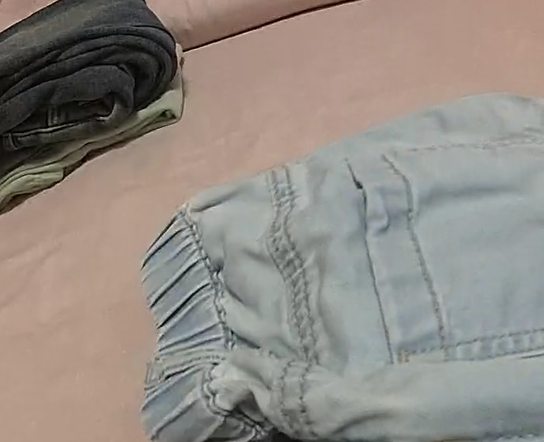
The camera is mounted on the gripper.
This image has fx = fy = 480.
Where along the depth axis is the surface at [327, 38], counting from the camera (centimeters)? 39.8 centimeters
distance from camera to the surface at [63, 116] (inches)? 12.7 inches
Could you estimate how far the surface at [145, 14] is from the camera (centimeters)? 37.3 centimeters
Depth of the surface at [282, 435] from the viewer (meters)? 0.107 meters
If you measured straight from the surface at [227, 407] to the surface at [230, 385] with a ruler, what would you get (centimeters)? 0.6 centimeters
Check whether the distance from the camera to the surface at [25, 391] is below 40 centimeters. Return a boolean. true
